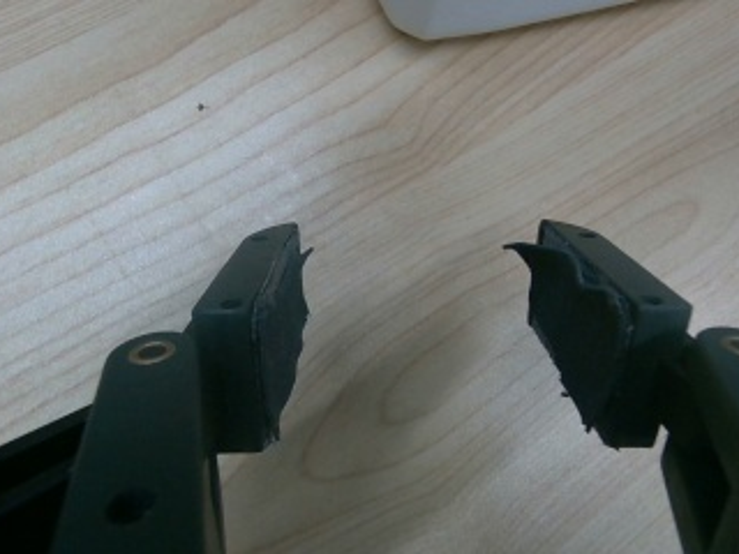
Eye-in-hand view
The z-distance from the camera to point (657, 483) is 11.6cm.
Between point (539, 356) and point (483, 51), the one lying at greater depth is point (483, 51).
Point (442, 430) appears at a camera distance of 11.7cm.
The image puts point (322, 54) at a depth of 14.1cm.
The z-distance from the camera to point (398, 305) is 12.4cm.
The distance between the camera and point (12, 88) comes out to 13.2cm.
